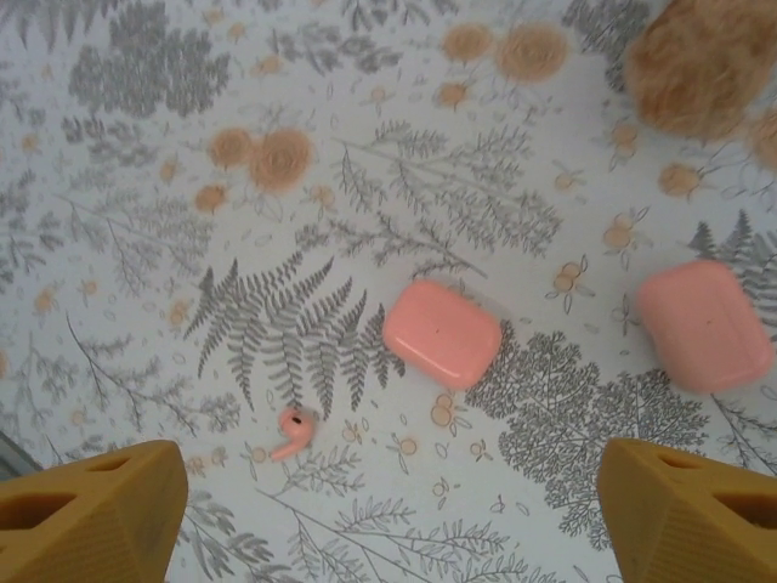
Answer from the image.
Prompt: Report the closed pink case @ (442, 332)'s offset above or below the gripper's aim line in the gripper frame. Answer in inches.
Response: 2.2 inches down

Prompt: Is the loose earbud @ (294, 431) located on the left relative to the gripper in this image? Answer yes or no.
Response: Yes

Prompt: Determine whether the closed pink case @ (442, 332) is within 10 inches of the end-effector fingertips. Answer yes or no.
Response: Yes

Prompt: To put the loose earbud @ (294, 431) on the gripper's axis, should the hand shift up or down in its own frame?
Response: Down

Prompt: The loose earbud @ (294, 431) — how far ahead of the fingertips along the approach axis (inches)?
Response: Approximately 5.2 inches

